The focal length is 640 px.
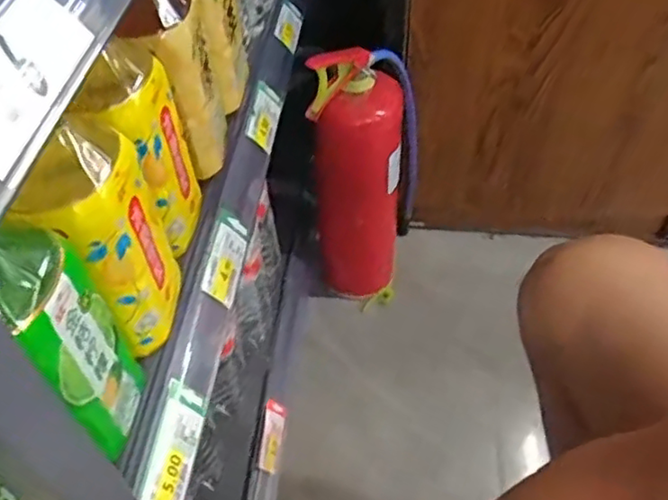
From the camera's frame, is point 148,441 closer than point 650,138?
Yes

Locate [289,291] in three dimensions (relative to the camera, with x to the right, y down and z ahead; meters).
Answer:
(-0.068, 0.063, 0.978)

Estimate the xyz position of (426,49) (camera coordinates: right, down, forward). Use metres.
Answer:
(0.129, -0.282, 0.893)

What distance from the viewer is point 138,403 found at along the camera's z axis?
447 mm

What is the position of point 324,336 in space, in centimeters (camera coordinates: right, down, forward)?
(-1.5, 13.1, 97.9)

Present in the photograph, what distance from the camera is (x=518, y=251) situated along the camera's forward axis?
1.140 m

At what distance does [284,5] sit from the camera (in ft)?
2.721

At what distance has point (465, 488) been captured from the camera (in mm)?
872

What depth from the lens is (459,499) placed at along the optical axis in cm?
86.5

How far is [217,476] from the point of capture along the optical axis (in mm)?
790

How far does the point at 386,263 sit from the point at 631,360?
0.675 m

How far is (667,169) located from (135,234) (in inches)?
35.09

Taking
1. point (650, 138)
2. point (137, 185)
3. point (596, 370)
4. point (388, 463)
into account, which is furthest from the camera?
point (650, 138)

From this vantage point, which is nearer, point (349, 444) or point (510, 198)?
point (349, 444)

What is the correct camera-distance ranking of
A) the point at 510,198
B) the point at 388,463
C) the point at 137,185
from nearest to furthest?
the point at 137,185 → the point at 388,463 → the point at 510,198

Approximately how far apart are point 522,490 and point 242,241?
0.309 meters

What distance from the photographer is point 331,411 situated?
35.80 inches

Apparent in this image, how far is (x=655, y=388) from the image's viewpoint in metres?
0.490

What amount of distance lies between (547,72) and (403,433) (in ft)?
1.822

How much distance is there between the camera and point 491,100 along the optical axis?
97.0cm

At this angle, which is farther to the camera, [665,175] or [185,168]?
[665,175]

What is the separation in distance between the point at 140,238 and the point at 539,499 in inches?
12.50

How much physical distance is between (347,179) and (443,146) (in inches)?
6.44
